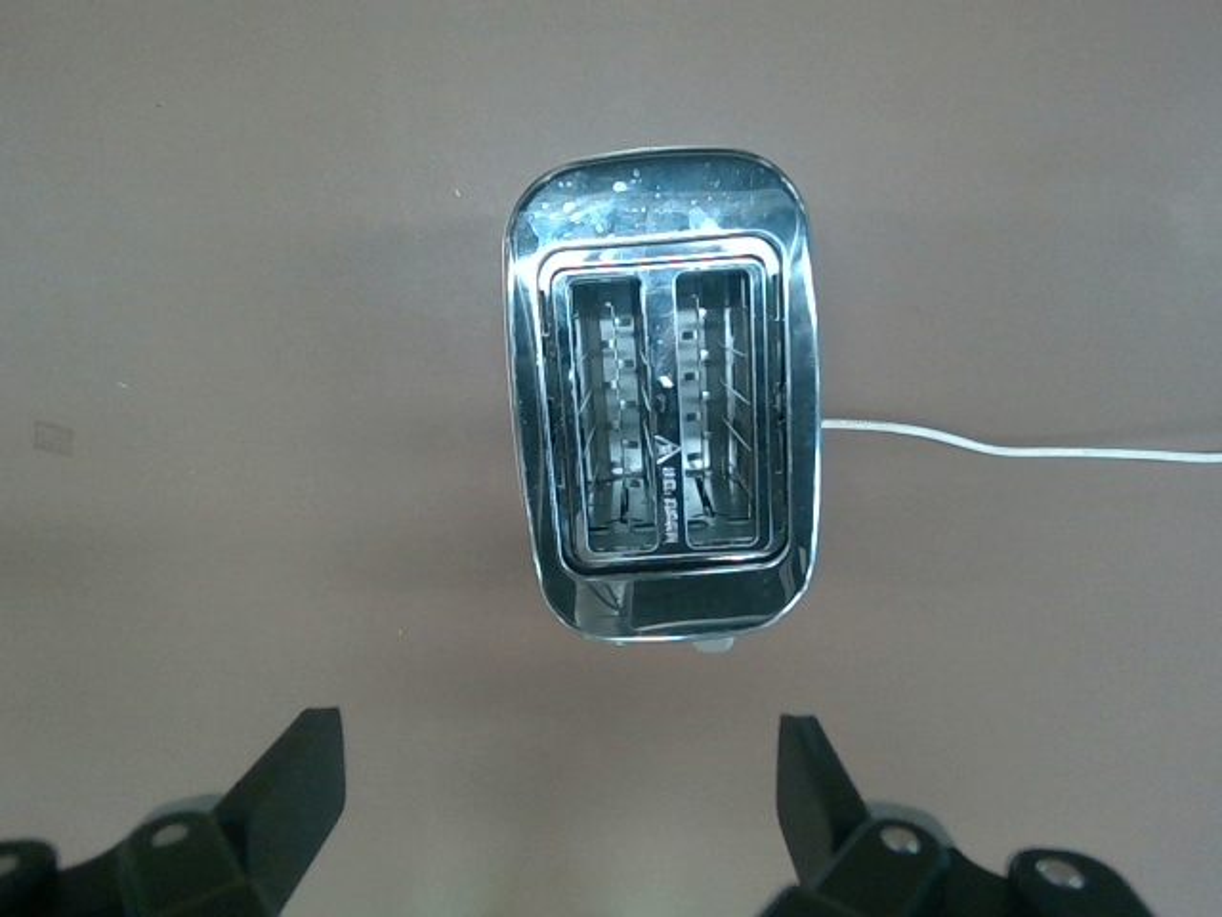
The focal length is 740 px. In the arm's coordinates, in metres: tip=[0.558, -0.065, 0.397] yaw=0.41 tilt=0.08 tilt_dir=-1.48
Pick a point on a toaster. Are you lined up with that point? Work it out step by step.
Toaster: at (663, 411)
Going straight down, the gripper lands at: (601, 489)
Error right in the image ≈ 0.034 m
Error up in the image ≈ 0.042 m
Image right, in the arm's axes = (cos(yaw), sin(yaw)) = (cos(0.41), sin(0.41)) = (0.917, 0.399)
Image up, in the arm's axes = (-sin(yaw), cos(yaw)) = (-0.399, 0.917)
Move = error right × image right + error up × image up = 0.034 × (0.917, 0.399) + 0.042 × (-0.399, 0.917) = (0.014, 0.052) m
Target = tip + move = (0.558, -0.065) + (0.014, 0.052) = (0.572, -0.013) m
Distance to move = √(0.014² + 0.052²) = 0.054 m
Lined up (within 0.02 m)? 0.054 ≥ 0.02, so no
